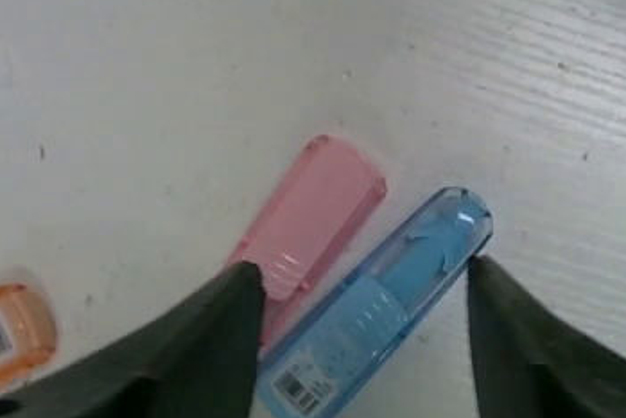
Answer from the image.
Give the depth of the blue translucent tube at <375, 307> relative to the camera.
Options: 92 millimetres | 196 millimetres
196 millimetres
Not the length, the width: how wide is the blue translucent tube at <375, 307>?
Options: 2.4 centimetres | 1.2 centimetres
2.4 centimetres
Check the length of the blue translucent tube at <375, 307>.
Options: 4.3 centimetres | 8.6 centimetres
8.6 centimetres
